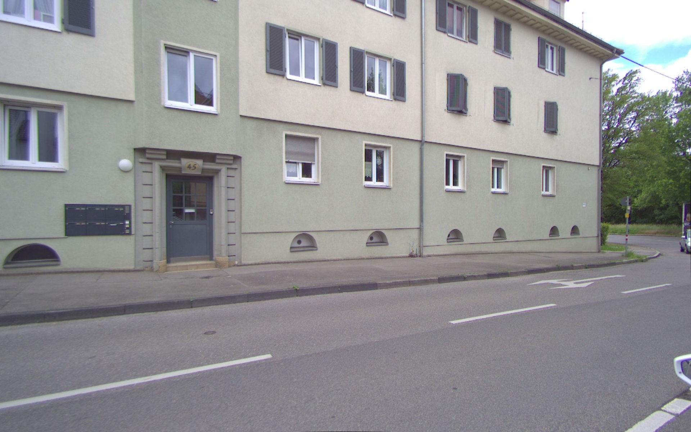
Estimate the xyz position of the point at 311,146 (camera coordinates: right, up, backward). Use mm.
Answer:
(-1160, 2214, -11306)

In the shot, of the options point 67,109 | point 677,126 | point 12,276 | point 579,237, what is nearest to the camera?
point 12,276

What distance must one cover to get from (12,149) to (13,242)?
6.60 ft

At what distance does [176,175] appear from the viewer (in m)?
9.48

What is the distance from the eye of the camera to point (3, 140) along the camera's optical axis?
25.1ft

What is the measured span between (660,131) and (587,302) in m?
46.6

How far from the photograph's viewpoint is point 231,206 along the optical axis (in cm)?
993

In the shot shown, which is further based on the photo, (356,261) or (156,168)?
(356,261)

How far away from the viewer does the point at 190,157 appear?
940 cm

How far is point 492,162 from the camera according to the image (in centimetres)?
1595

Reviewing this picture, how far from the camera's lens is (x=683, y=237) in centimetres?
2393

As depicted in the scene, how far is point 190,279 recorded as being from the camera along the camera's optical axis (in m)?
7.84

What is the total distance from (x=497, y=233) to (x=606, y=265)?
4253mm

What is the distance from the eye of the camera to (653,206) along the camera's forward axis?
5689 centimetres

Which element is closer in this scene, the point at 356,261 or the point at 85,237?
the point at 85,237

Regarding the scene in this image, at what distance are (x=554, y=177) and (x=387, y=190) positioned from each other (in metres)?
10.9

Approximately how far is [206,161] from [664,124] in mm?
51689

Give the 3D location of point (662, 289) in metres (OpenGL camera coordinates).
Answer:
(7.40, -1.61, -8.35)

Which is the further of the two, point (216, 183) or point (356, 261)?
point (356, 261)

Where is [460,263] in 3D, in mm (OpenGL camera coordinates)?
(3658, -1392, -11502)

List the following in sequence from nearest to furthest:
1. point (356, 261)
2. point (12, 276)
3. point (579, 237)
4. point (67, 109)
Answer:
point (12, 276), point (67, 109), point (356, 261), point (579, 237)

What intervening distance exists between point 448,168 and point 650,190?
2063 inches

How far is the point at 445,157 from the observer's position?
15869 mm
